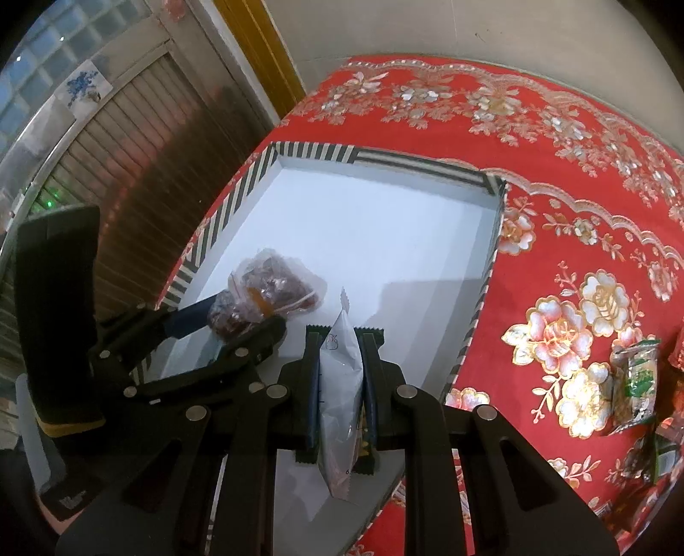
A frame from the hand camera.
Prompt: Checking: how far is the spot at 444,426 from the spot at 435,348? Give it in millimeters.
Response: 99 mm

Prompt: Figure out the depth difference between the spot at 464,187 and the closer spot at 444,426
Give it in millimeters.
Response: 114 mm

Prompt: Looking at this photo, is the spot at 212,161 farther from the camera than the spot at 435,348? Reply YES or NO.
Response: YES

Prompt: Now find how far the spot at 157,106 is from the spot at 292,467. Give it in millimeters.
Response: 539 mm

